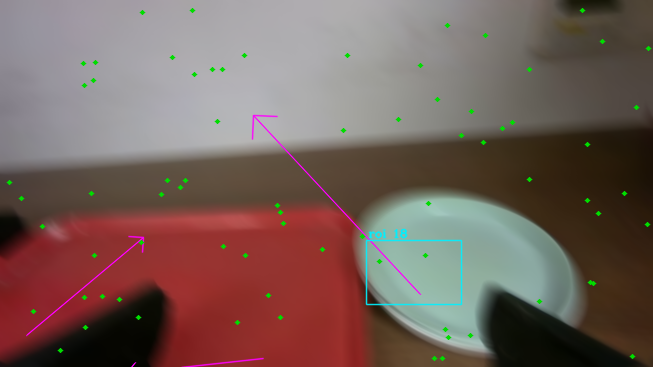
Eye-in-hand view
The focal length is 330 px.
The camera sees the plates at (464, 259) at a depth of 324 millimeters.
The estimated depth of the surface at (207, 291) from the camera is 326 millimeters.
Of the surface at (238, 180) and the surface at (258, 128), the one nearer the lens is the surface at (238, 180).
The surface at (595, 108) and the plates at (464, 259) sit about 500 millimeters from each other.
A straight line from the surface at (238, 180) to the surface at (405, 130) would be 316 millimeters long.
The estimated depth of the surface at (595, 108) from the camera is 599 millimeters.
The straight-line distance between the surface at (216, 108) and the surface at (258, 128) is 80 millimeters.
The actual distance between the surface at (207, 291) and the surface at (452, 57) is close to 515 millimeters.
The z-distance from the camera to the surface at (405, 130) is 619 millimeters.
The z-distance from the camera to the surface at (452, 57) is 556 millimeters.
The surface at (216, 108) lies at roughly 601 millimeters from the camera.
